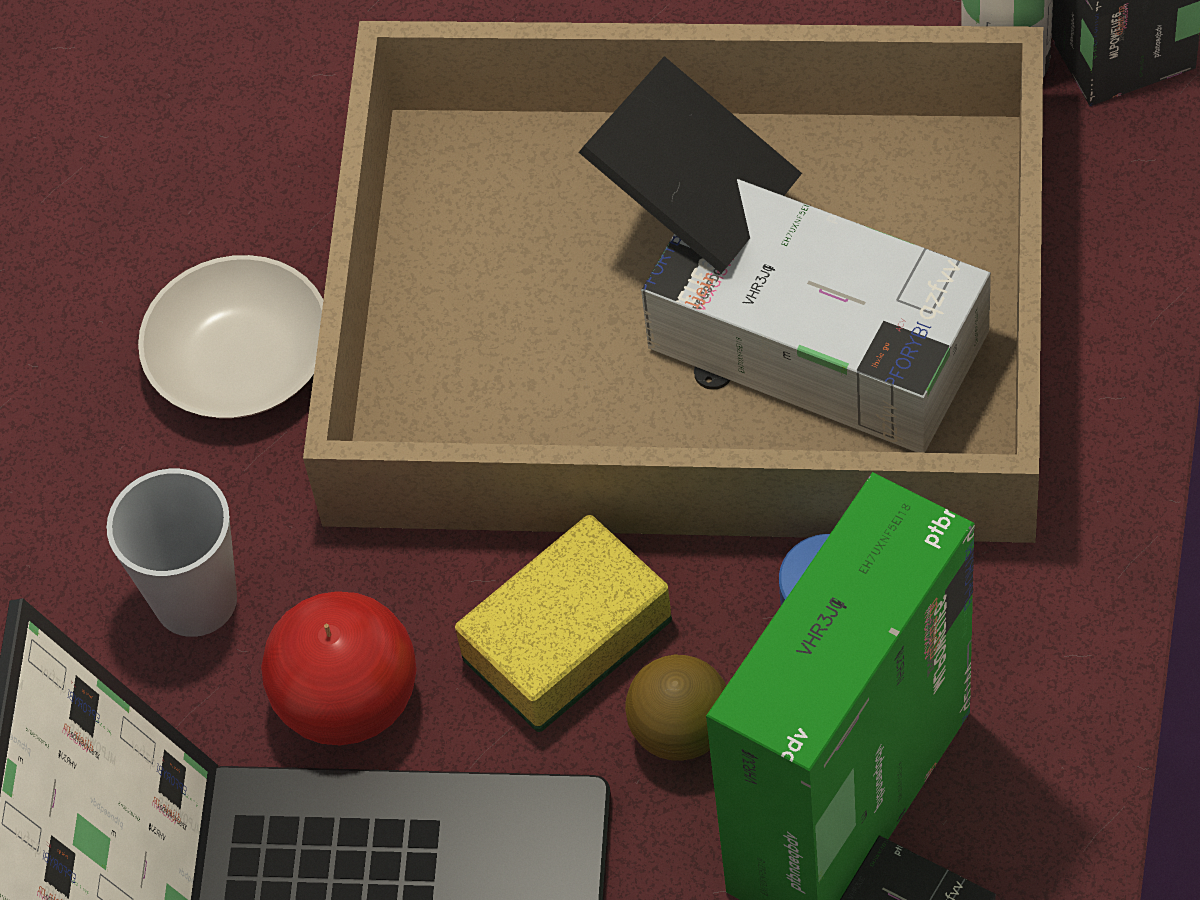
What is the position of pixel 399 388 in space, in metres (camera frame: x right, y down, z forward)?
(-0.115, -0.035, 2.098)

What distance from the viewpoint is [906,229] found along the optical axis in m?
2.128

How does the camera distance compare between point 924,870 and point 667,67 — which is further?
point 667,67

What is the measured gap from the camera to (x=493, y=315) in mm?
2119

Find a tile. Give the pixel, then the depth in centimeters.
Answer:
[687,161], 206.3 centimeters

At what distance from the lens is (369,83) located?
6.964 feet

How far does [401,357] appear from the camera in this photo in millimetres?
2109

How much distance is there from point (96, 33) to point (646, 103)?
38.7 cm

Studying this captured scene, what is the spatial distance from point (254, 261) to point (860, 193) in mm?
357

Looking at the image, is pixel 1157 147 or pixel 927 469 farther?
pixel 1157 147

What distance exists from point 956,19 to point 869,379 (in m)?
0.309

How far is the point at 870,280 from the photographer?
2.033 m

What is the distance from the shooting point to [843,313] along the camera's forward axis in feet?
6.639

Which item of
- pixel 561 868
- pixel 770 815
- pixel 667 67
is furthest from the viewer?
pixel 667 67

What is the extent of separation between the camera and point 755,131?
2173mm

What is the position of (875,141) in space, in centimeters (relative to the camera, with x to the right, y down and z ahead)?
(16.3, -18.3, 216.2)

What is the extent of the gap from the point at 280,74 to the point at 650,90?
0.267 meters

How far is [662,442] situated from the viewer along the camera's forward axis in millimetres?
2066
